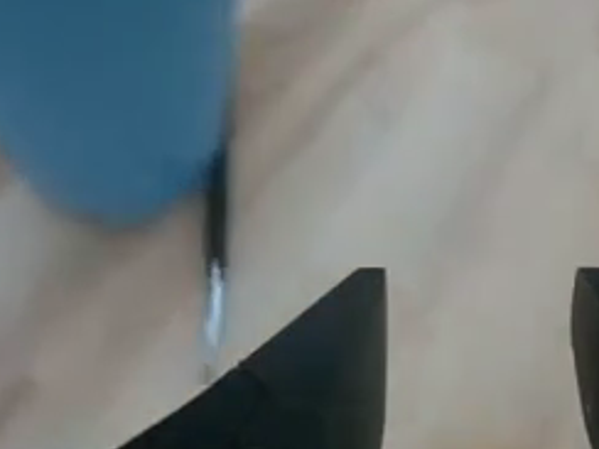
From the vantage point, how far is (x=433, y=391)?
21.6 cm

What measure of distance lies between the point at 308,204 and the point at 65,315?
76mm

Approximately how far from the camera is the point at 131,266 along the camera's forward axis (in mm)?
239

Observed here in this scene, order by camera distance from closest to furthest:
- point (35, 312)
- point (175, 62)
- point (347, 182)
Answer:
point (175, 62), point (35, 312), point (347, 182)

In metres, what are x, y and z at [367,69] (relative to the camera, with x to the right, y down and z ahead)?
(0.025, -0.057, 0.289)

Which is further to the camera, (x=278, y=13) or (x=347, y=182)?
(x=278, y=13)

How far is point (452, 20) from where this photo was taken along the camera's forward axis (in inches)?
12.11

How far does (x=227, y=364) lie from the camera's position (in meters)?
0.221

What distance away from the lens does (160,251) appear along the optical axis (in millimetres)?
242

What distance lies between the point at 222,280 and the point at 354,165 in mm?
60

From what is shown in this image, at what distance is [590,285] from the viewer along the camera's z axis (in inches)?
3.85

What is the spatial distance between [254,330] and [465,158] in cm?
9.4

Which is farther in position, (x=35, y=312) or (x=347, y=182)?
(x=347, y=182)

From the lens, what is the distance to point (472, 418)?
21.2 centimetres

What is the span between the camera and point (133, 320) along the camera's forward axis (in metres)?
0.229

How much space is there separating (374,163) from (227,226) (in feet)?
0.175

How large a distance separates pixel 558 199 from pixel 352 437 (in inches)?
7.87

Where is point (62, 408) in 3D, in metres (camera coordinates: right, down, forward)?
(-0.058, 0.046, 0.214)

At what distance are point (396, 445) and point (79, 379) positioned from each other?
83 millimetres

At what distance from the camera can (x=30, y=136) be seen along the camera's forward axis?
20.9cm

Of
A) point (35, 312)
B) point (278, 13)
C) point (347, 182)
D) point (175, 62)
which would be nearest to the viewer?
point (175, 62)

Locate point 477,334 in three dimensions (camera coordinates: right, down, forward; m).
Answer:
(0.051, 0.032, 0.227)
